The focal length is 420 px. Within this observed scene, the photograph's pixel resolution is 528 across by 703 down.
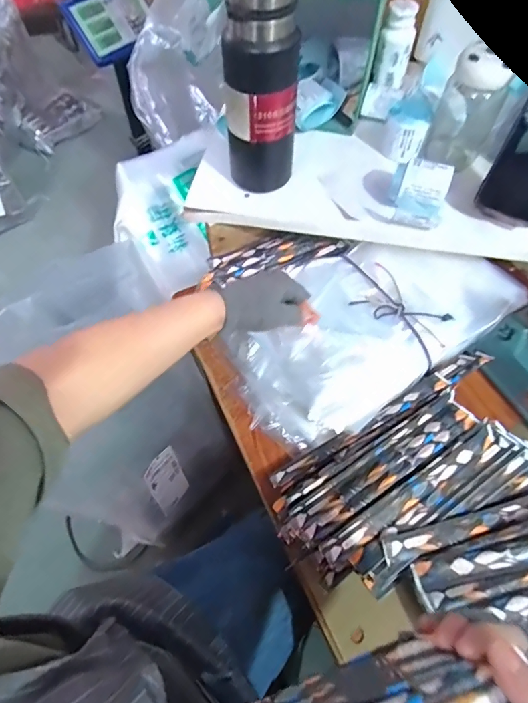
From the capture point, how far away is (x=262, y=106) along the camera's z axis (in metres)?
0.453

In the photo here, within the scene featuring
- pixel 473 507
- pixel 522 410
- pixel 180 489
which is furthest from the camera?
pixel 180 489

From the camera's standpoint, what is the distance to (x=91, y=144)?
1.590 m

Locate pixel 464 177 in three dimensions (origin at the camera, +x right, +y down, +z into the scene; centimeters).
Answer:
(26.9, -23.4, 57.3)

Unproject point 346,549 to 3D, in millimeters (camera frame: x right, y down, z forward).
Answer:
(82, 199, 413)

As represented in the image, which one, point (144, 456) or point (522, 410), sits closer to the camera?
point (522, 410)

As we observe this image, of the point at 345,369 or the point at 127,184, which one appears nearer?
the point at 345,369

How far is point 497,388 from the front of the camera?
52.4cm

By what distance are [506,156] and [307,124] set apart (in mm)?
267

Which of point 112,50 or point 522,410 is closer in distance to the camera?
point 522,410

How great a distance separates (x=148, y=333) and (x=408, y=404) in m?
0.302

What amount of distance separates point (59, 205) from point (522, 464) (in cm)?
161.9

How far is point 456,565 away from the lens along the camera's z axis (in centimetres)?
40.9

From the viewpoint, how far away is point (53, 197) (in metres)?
1.527

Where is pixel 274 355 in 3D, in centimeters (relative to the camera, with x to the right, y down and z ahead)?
(1.2, 0.5, 51.9)

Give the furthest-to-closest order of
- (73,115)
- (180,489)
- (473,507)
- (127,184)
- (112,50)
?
1. (73,115)
2. (112,50)
3. (127,184)
4. (180,489)
5. (473,507)

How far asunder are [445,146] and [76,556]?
1.071 metres

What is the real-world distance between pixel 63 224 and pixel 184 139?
2.385 feet

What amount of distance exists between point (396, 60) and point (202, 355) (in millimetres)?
496

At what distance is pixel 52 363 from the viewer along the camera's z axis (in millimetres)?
326

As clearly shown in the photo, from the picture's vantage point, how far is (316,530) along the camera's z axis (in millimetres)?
418

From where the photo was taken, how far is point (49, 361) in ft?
1.068

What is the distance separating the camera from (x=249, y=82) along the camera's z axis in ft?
1.494
